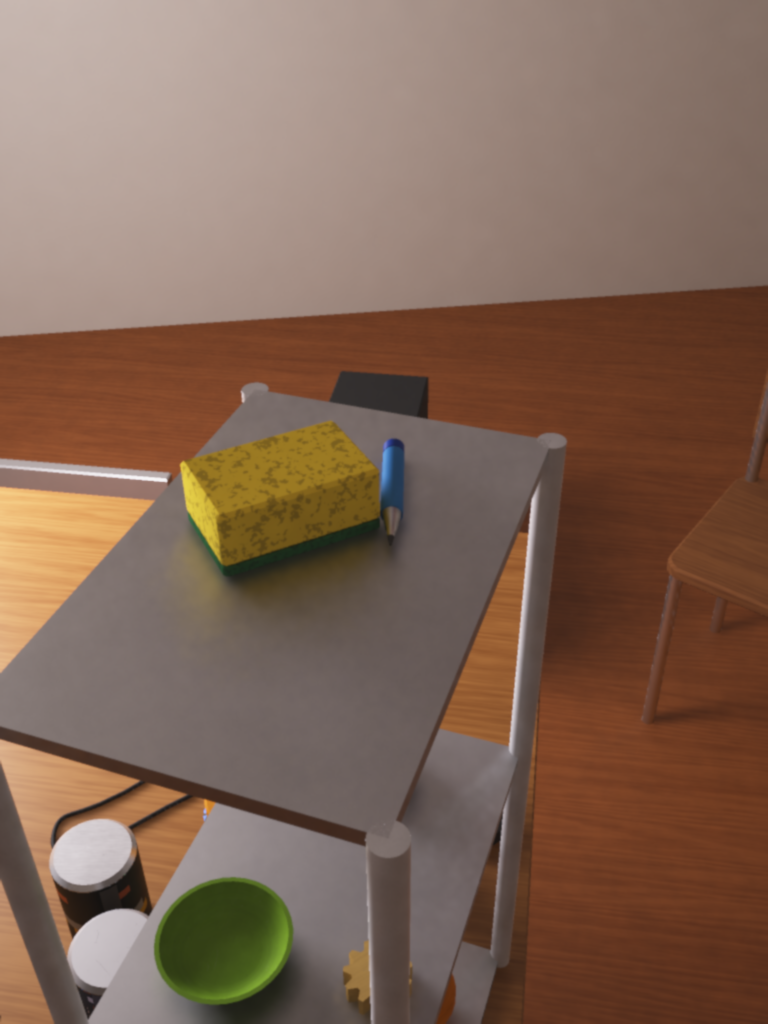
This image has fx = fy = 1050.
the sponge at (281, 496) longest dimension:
4.0 inches
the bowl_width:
3.2 inches
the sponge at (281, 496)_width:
2.5 inches
